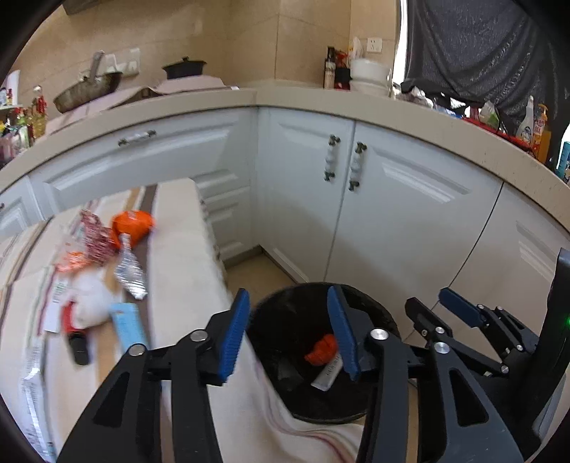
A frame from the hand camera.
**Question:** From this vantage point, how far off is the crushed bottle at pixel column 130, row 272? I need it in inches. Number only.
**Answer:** 6.7

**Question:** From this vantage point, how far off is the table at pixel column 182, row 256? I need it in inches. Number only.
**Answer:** 8.4

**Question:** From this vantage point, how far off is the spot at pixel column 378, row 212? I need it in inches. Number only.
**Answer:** 18.7

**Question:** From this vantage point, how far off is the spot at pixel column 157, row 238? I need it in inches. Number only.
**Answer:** 9.2

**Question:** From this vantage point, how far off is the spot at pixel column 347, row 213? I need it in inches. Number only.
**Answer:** 21.7

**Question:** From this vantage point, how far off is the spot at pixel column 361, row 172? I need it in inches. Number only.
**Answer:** 18.6

